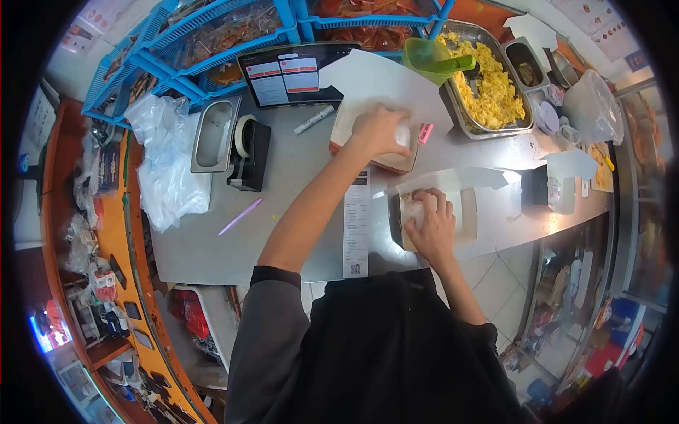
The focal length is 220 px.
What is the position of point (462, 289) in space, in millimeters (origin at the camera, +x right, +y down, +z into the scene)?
(207, 138, 336)

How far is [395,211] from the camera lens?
1.542ft

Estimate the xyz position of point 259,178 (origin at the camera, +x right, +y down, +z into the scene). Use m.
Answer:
(-0.203, -0.079, 0.470)

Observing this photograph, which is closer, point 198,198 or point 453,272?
point 453,272

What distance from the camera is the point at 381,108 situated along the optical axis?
0.356m

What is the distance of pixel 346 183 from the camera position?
0.310 m

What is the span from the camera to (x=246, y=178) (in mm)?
430

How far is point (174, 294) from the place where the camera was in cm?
99.5

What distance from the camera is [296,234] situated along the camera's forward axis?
0.282m

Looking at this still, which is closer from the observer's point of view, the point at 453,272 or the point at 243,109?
the point at 453,272

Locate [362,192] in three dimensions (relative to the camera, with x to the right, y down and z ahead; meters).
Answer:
(0.034, -0.044, 0.475)

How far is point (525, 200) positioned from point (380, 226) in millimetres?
437

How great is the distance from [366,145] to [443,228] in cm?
21.5

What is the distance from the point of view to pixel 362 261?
0.471 meters

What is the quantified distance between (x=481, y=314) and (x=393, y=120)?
0.395 meters

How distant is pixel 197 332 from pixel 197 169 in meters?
1.155

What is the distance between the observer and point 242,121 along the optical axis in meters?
0.375

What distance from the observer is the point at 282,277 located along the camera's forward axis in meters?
0.299

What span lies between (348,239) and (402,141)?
237 millimetres

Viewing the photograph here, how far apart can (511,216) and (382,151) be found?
411 mm
